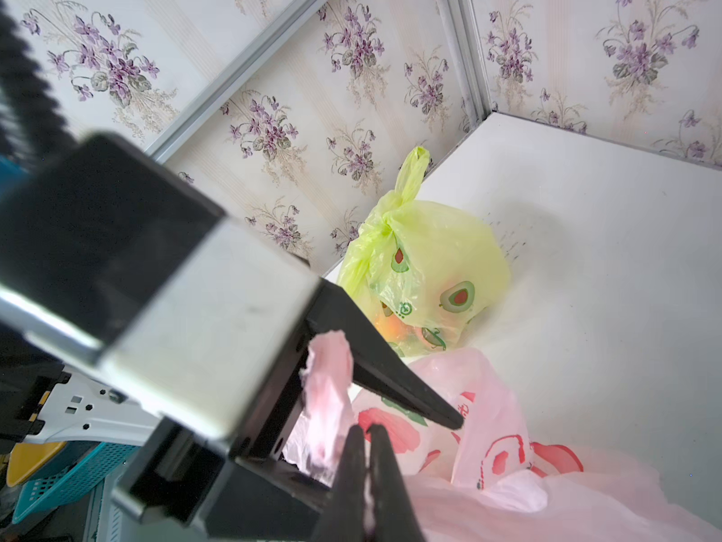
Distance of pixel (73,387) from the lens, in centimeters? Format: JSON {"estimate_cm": 33.1}
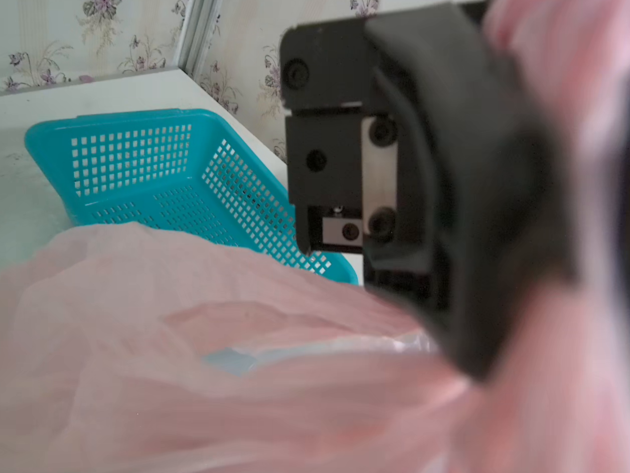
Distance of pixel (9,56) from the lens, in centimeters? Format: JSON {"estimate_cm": 49.7}
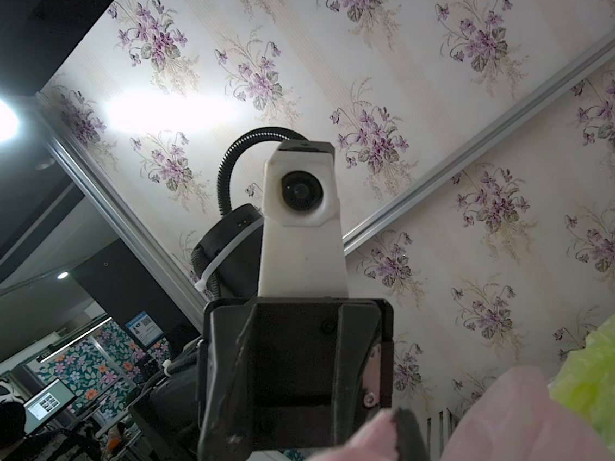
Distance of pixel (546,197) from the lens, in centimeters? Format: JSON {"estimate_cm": 54.4}
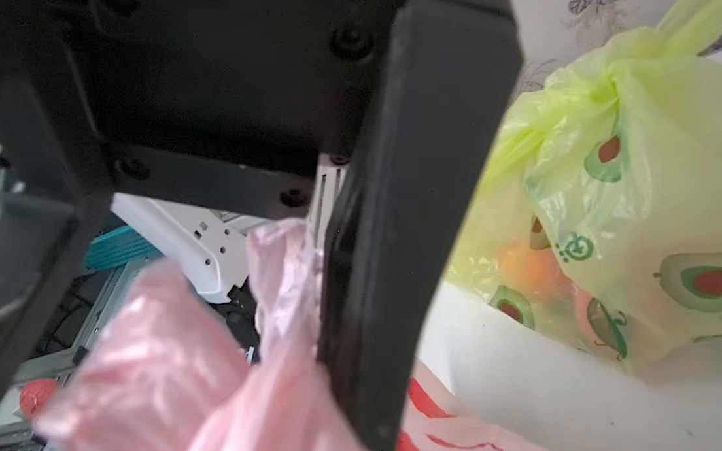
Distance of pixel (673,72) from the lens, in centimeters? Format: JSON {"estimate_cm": 29.9}
